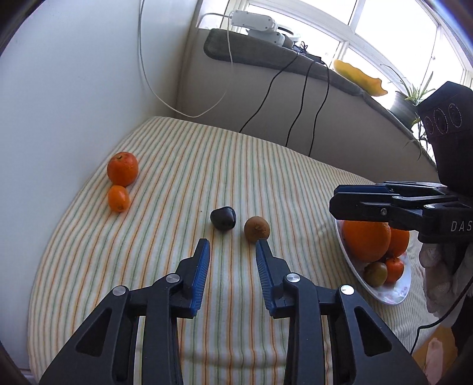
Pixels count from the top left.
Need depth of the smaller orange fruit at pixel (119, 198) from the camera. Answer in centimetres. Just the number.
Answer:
15.2
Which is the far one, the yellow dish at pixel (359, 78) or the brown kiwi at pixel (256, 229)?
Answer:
yellow dish
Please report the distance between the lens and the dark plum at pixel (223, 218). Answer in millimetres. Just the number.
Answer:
169
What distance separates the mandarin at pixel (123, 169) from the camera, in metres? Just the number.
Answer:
0.168
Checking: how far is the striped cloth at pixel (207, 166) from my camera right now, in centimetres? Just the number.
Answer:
24.0
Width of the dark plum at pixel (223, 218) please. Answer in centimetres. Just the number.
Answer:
2.4
